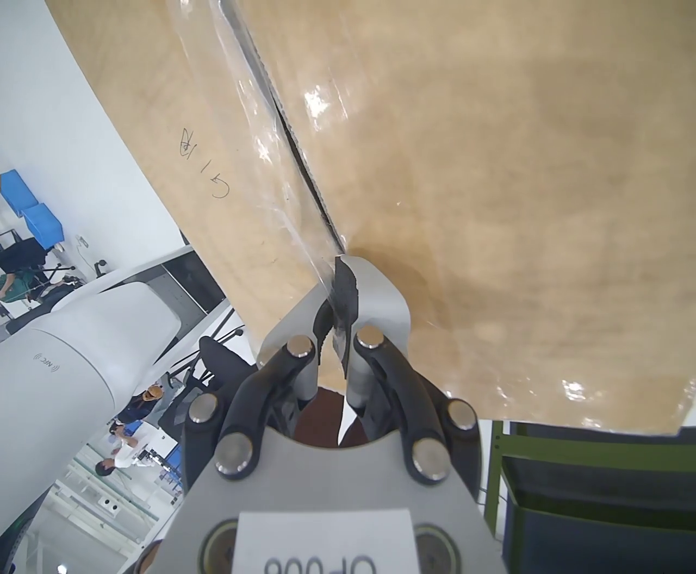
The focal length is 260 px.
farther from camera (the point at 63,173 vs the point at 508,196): the point at 63,173
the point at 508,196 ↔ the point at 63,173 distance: 2893 millimetres
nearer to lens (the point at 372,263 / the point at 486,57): the point at 486,57
